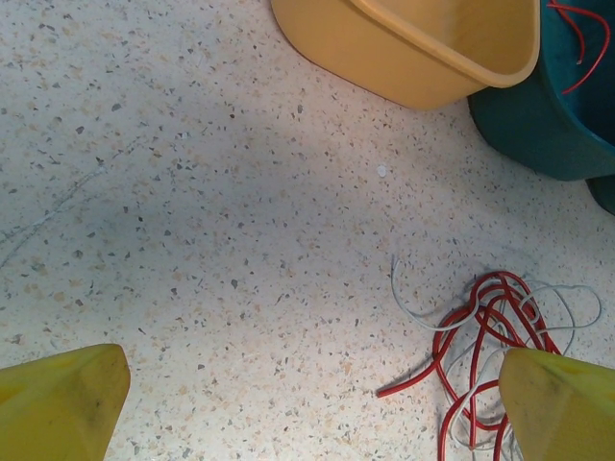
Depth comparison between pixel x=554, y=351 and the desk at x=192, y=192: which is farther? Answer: pixel x=554, y=351
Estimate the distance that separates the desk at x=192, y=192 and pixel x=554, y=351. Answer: 27.6 cm
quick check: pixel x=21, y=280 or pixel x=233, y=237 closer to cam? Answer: pixel x=21, y=280
